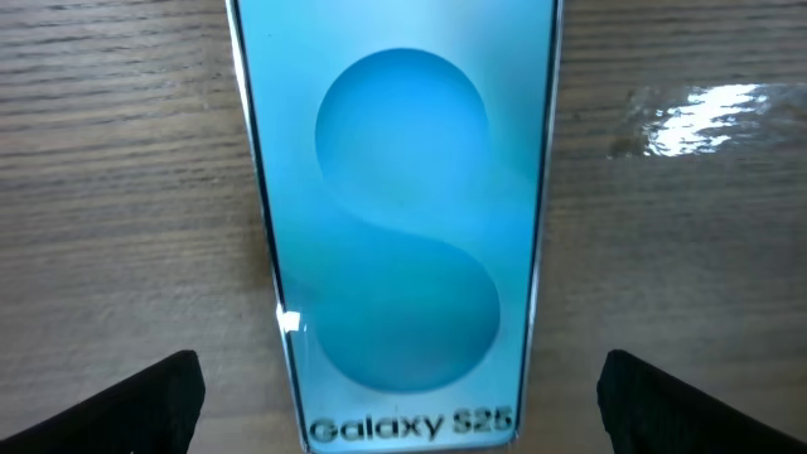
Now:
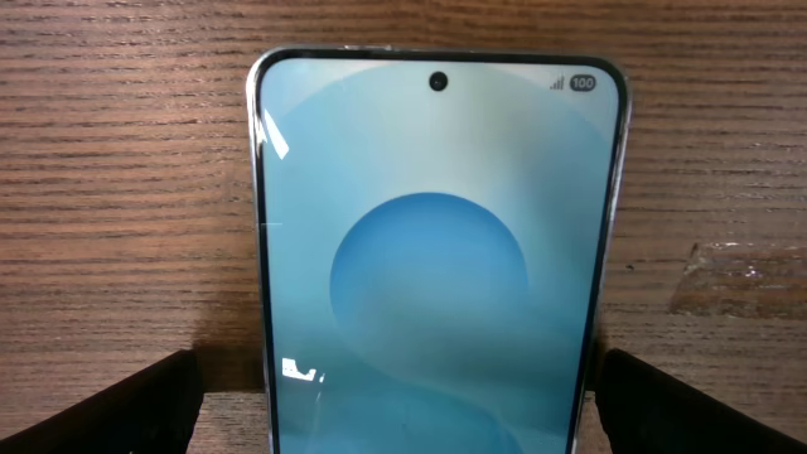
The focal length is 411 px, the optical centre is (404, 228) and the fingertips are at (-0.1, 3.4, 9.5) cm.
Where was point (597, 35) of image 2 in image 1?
out of view
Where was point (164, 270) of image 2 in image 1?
[158, 151]
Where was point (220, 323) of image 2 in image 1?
[217, 199]
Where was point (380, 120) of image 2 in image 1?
out of view
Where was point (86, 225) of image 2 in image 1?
[76, 112]
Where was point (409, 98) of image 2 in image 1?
out of view
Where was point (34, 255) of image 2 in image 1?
[29, 147]
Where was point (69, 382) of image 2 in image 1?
[83, 269]
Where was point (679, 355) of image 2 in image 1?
[620, 193]
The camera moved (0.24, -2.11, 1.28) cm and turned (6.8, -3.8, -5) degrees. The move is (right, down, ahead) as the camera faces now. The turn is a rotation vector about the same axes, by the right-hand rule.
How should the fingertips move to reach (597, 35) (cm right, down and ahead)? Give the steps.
Same point in image 1: out of view, so can't triangulate
Depth ≈ 8.0 cm
Right of the camera = (x - centre x) · depth / focal length = (597 - 404) · 8.0 / 411 = 3.8 cm
Down from the camera = (y - centre y) · depth / focal length = (35 - 228) · 8.0 / 411 = -3.8 cm
From the fingertips = (right, down, depth) - fingertips = (3.8, -3.8, 8.0) - (-0.1, 3.4, 9.5) = (3.9, -7.2, -1.5) cm
If I closed now, would that point be between the fingertips? no
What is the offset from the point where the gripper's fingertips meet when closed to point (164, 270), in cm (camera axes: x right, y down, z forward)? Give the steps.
Same point in image 1: (158, 151)
Lens distortion: small
Without the rotation = (158, 151) rotated by (-6.8, 3.8, 5) degrees = (203, 184)
Shift in y = 184 - 270 = -86 px
Pixels from centre = 184 - 228 = -44 px
Depth = (focal length · move down - pixels from centre · move ahead) / shift = (411 · (-2.11) - (-44) · 1.28) / (-86) = (-867.21 - (-56.32)) / (-86) = -810.89 / (-86) = 9.4 cm
Right of the camera = (x - centre x) · depth / focal length = (164 - 404) · 9.4 / 411 = -5.5 cm
Down from the camera = (y - centre y) · depth / focal length = (270 - 228) · 9.4 / 411 = 1.0 cm
From the fingertips = (right, down, depth) - fingertips = (-5.5, 1.0, 9.4) - (-0.1, 3.4, 9.5) = (-5.4, -2.4, -0.1) cm
If I closed now, would that point be between the fingertips? no
